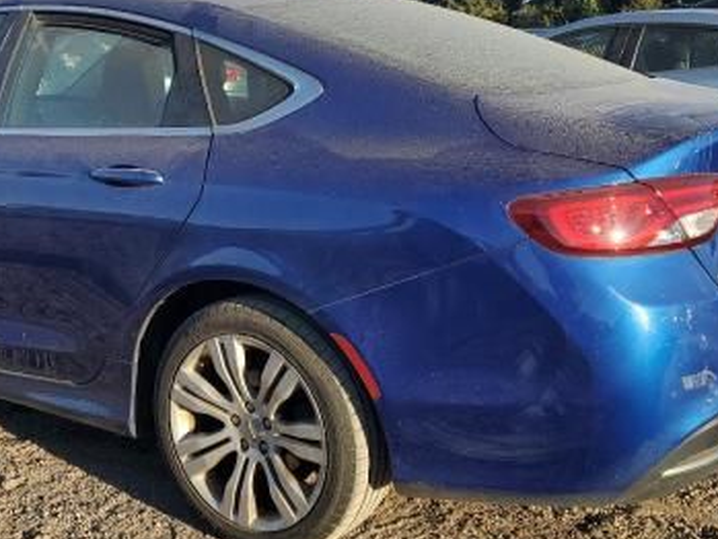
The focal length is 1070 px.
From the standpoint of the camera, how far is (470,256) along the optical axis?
2.60m

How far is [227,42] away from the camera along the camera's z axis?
3173 millimetres

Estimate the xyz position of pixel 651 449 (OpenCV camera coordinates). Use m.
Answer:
(0.68, 0.42, 2.60)

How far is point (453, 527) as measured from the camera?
129 inches

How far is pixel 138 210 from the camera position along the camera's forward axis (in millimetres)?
3109

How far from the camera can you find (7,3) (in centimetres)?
374

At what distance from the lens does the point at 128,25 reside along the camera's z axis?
340 centimetres

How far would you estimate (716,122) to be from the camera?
2.84 m

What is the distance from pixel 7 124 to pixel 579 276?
6.78 ft

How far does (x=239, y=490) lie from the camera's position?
121 inches

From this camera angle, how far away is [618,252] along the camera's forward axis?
2536 mm

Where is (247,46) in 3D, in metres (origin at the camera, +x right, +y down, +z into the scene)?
(-0.33, -0.66, 3.13)

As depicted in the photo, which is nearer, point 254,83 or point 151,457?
point 254,83

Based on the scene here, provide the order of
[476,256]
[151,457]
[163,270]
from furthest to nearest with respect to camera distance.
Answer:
[151,457] > [163,270] > [476,256]

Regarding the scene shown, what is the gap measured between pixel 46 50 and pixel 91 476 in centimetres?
147

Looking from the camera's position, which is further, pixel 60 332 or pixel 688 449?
pixel 60 332

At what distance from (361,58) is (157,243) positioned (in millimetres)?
785

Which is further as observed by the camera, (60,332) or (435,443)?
(60,332)

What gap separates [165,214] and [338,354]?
0.67 m

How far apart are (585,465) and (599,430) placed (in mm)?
105

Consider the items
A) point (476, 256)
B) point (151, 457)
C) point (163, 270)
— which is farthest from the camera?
point (151, 457)

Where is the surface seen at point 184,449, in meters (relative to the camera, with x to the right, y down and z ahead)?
(-0.52, 0.54, 3.15)

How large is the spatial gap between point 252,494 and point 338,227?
856 mm
